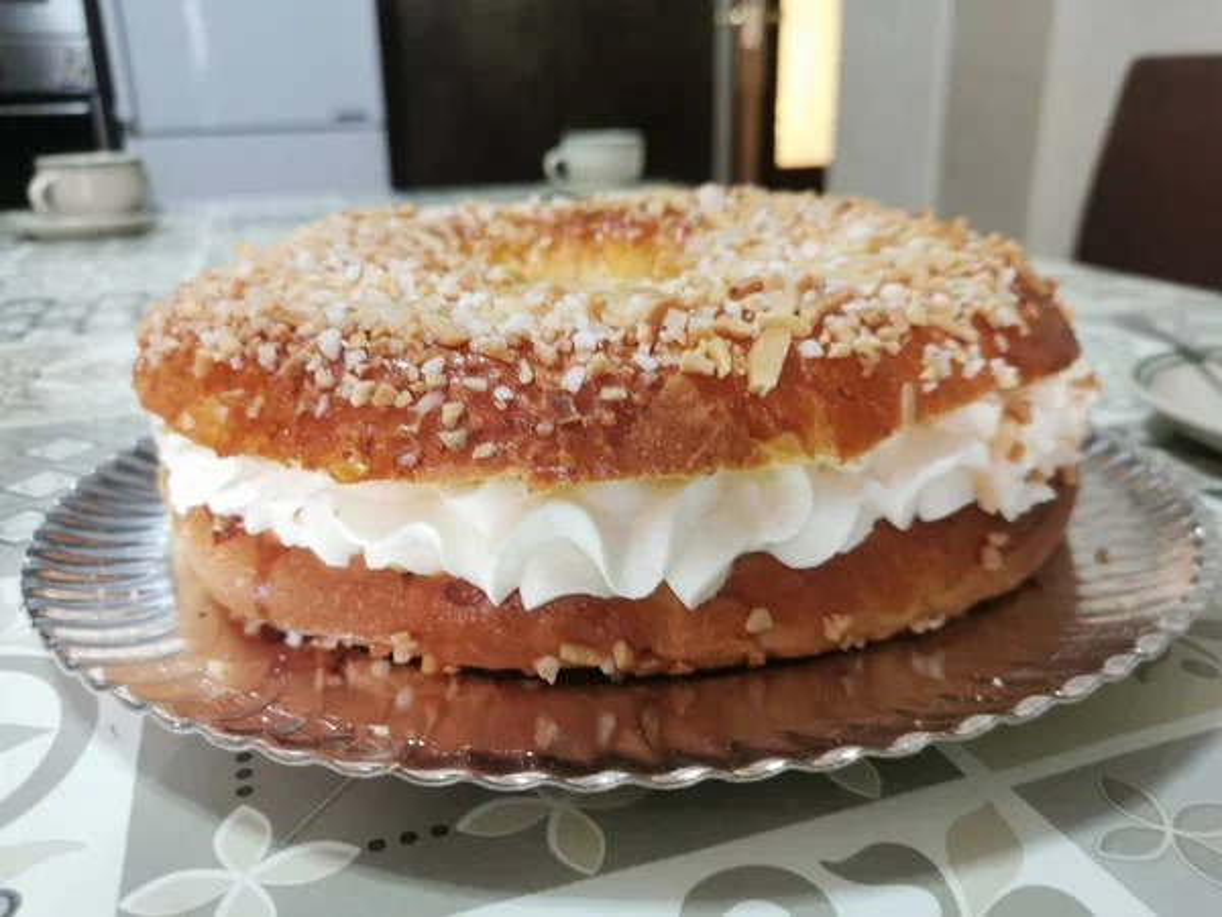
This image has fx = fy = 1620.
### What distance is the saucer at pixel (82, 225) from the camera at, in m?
~1.360 m

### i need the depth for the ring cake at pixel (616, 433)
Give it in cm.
~49.2 cm

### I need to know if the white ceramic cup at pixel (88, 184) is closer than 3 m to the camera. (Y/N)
Y

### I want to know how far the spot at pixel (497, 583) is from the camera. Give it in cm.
~51.0 cm

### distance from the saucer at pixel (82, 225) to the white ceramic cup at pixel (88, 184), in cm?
~3.6 cm

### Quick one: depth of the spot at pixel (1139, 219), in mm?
~1460 mm

